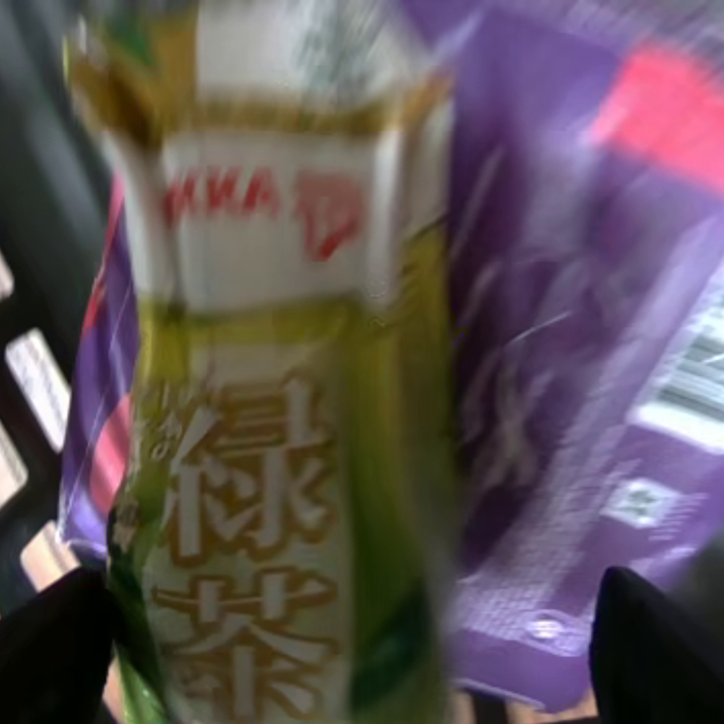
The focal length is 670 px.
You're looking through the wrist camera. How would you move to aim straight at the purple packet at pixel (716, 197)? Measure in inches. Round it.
right by 2 in, up by 2 in
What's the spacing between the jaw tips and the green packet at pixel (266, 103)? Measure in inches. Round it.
3 in
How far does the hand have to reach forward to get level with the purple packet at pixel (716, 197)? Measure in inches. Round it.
1 in
